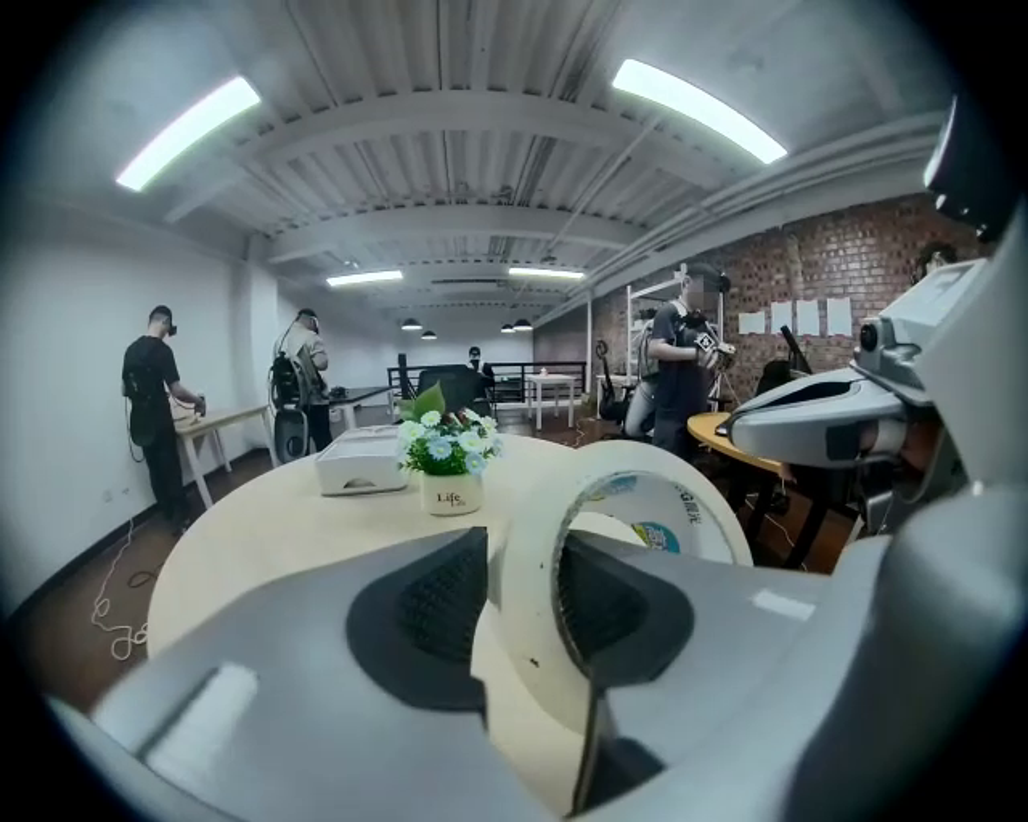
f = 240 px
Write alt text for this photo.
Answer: A robot gripper's fisheye view of a roll of tape and a potted flower arrangement on a round table, with people working in the room behind.
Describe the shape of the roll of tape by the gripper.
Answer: The roll of tape is a round ring with a wide open centre.
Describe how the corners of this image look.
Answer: Dark, from fisheye vignetting
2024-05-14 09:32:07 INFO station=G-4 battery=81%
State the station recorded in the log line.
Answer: G-4
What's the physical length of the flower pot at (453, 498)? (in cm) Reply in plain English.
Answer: Based on the photo, the length of the flower pot at (453, 498) is estimated at 11 cm.
